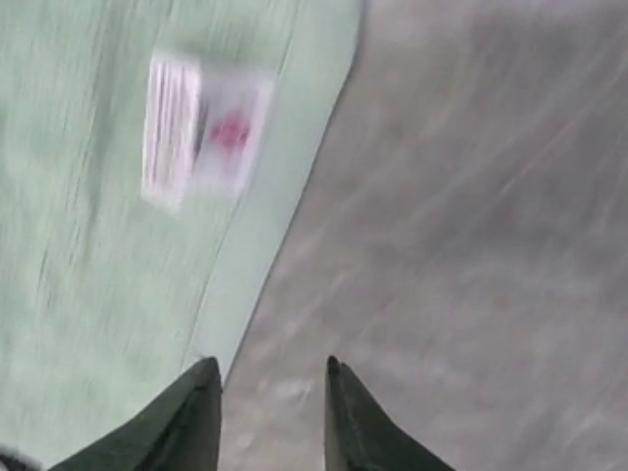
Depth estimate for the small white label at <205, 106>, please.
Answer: About 0.174 meters.
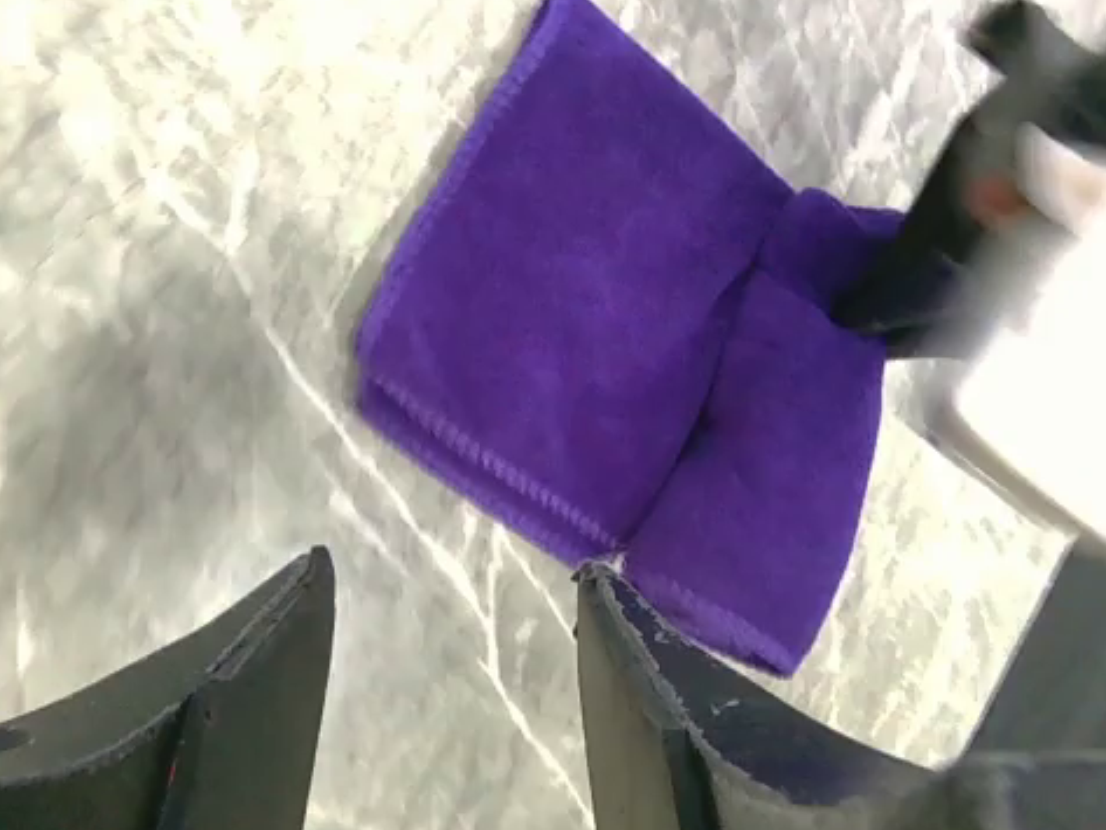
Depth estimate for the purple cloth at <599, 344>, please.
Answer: About 0.288 meters.
